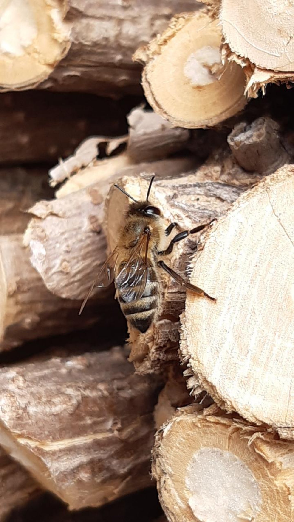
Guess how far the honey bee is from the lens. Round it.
9 cm

